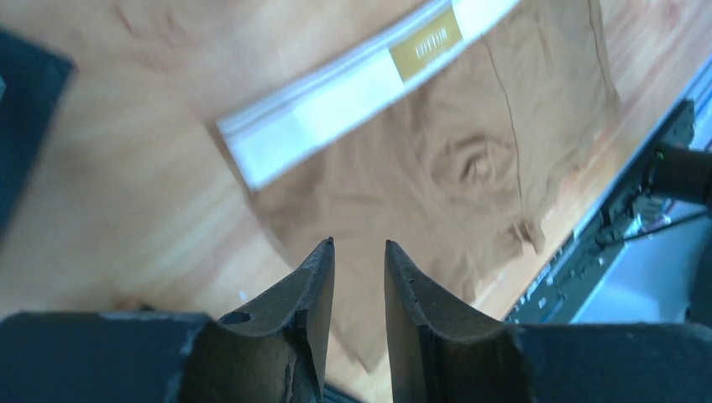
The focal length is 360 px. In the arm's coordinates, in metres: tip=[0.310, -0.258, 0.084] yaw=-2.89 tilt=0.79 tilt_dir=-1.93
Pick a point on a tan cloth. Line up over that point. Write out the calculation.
Tan cloth: at (438, 180)
Spot straight below the gripper: (295, 205)
Gap right in the picture ≈ 0.111 m
Gap up in the picture ≈ 0.005 m
Picture right, in the arm's axes = (cos(yaw), sin(yaw)) = (cos(-2.89), sin(-2.89)) = (-0.969, -0.249)
Picture up, in the arm's axes = (-sin(yaw), cos(yaw)) = (0.249, -0.969)
Move = gap right × picture right + gap up × picture up = 0.111 × (-0.969, -0.249) + 0.005 × (0.249, -0.969) = (-0.106, -0.032) m
Target = tip + move = (0.310, -0.258) + (-0.106, -0.032) = (0.204, -0.290) m
Length of the move = √((-0.106)² + (-0.032)²) = 0.111 m
Already lined up (within 0.02 m)? 0.111 ≥ 0.02, so no
